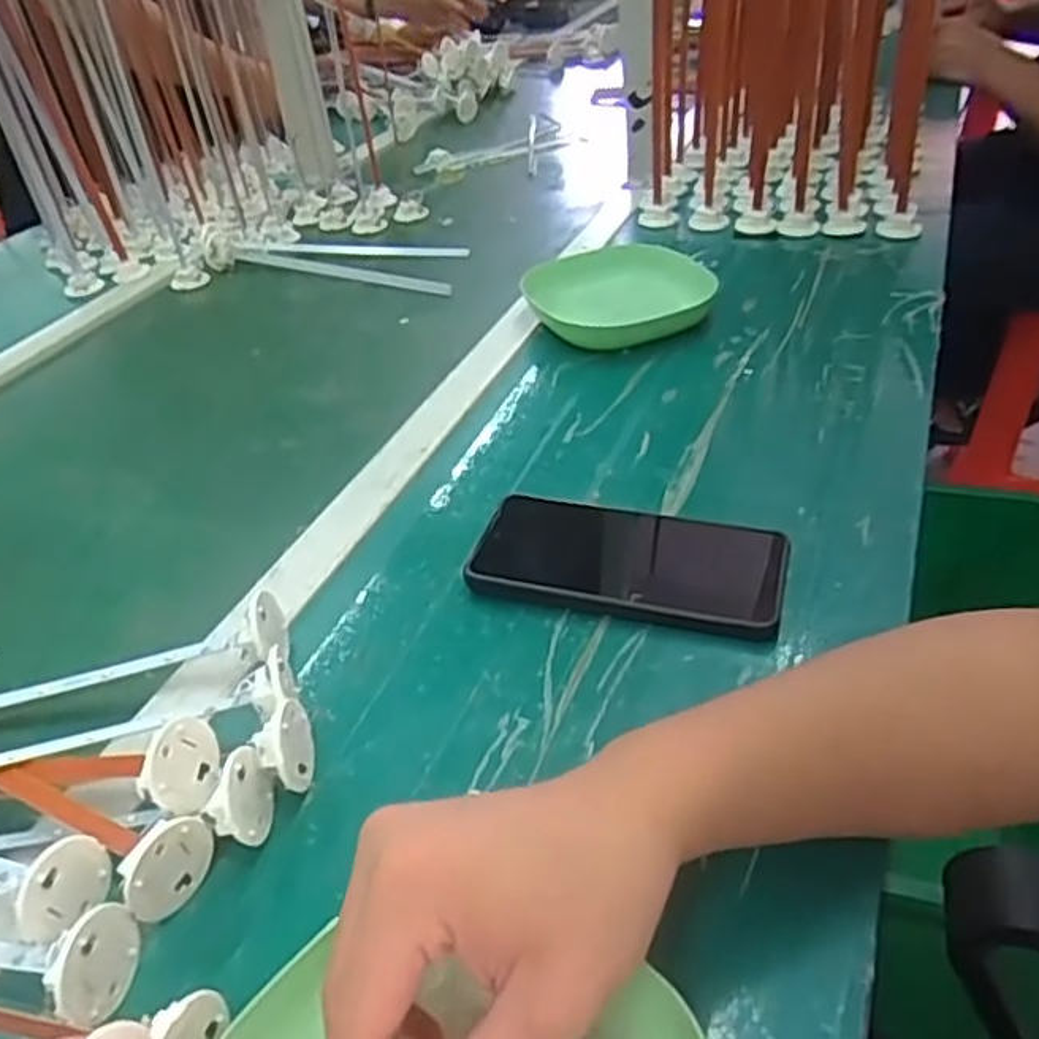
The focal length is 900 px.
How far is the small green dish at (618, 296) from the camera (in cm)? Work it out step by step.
Edges: (536, 315), (714, 274)
Actual size ~ 14.7 cm
Size in pixels = sqrt((714 - 536)**2 + (315 - 274)**2) = 183 px
Depth = focal length * actual size / size in pixels = 900 * 14.7 / 183 = 72.3 cm
